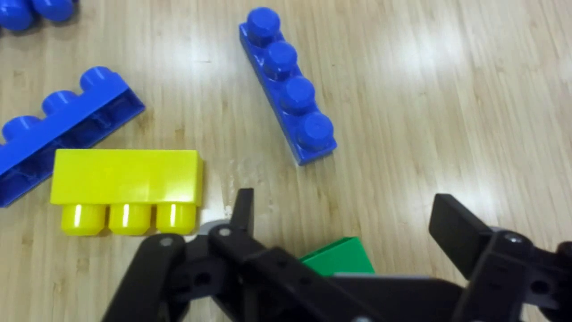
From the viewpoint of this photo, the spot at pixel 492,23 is 12.4 inches away.
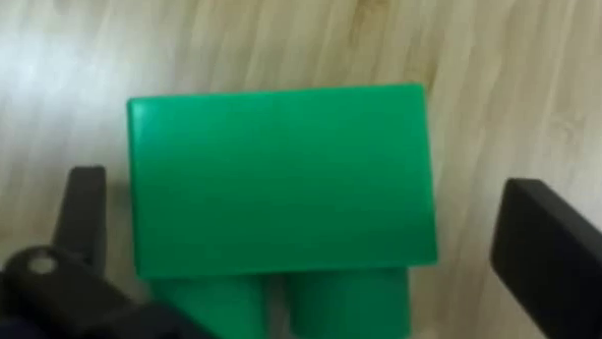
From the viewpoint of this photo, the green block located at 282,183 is 6.0 inches away.
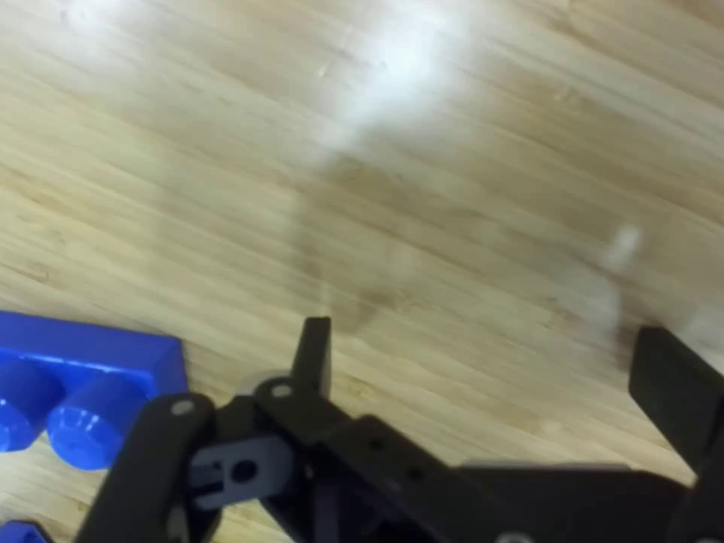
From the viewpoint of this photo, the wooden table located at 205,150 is 6.2 inches away.
